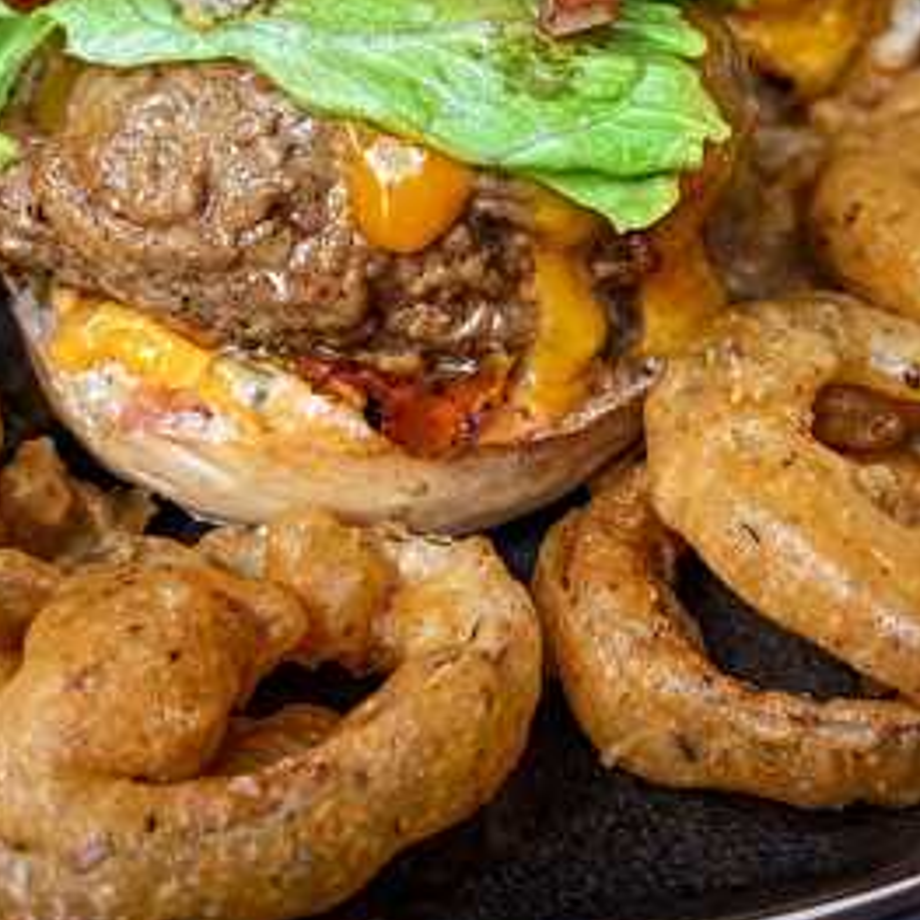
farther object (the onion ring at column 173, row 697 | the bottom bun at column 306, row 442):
the bottom bun
